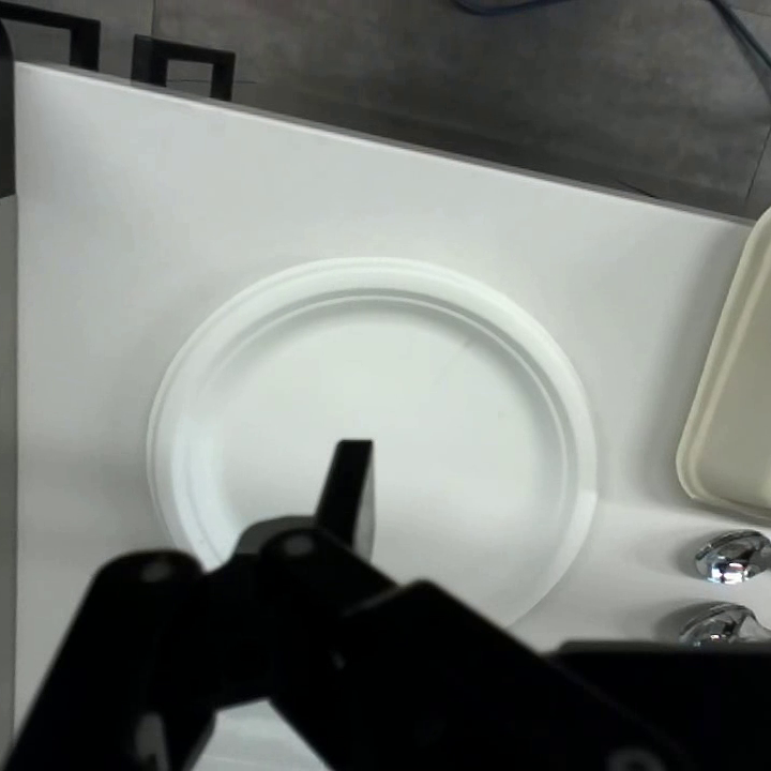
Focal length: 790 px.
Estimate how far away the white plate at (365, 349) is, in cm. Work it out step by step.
Physical span ≈ 21.8 cm
Opposite edges: (162, 384), (596, 469)
Apparent span = √((596 - 162)² + (469 - 384)²) = 442 px
Distance = focal length × physical span / apparent span = 790 × 21.8 / 442 = 39.0 cm
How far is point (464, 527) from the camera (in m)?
0.41
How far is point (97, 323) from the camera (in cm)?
37.6
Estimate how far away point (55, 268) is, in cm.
36.7
